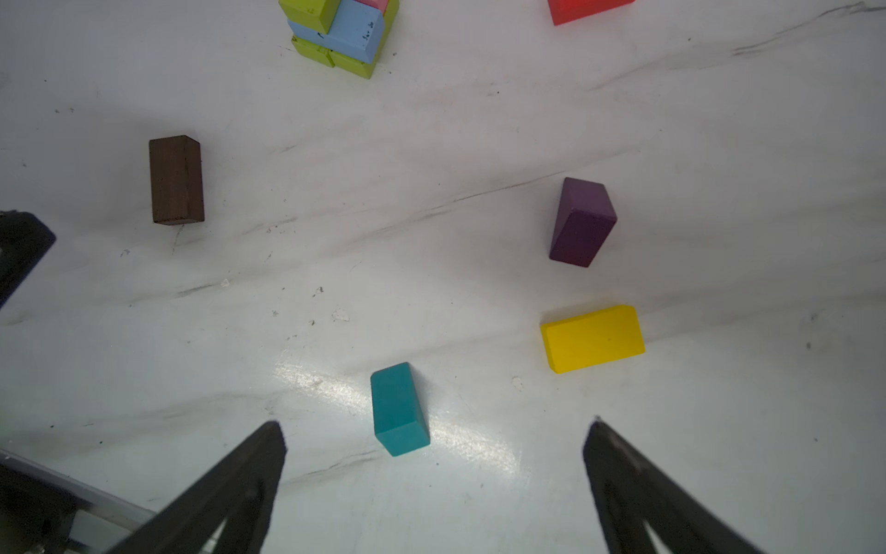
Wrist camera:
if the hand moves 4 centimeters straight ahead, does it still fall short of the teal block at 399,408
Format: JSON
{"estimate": true}
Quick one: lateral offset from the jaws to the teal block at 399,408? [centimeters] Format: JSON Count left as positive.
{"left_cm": 2.0}
